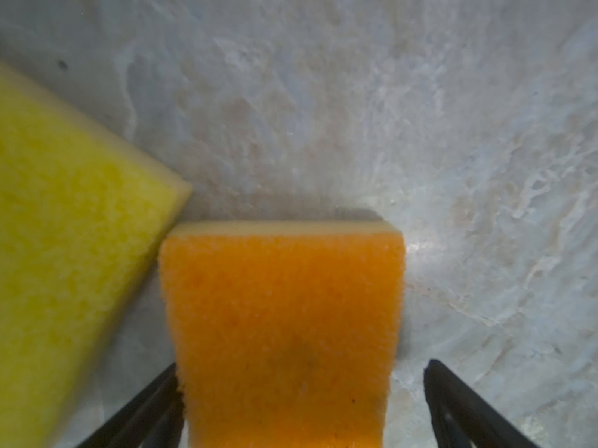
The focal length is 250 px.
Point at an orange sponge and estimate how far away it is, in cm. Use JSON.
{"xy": [284, 296], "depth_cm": 7.1}
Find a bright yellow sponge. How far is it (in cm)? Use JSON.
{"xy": [67, 206], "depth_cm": 5.8}
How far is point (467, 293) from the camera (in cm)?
10.2
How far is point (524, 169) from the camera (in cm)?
8.9
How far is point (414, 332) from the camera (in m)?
0.105
